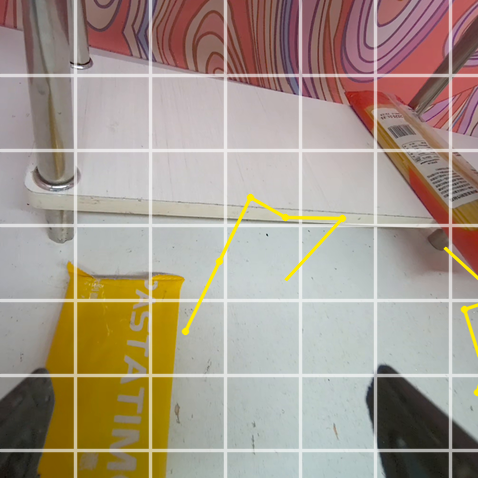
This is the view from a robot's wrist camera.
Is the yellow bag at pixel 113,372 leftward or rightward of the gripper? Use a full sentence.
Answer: Compared with the jaws, the yellow bag at pixel 113,372 is off to the left.
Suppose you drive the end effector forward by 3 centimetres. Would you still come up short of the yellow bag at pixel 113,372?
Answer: yes
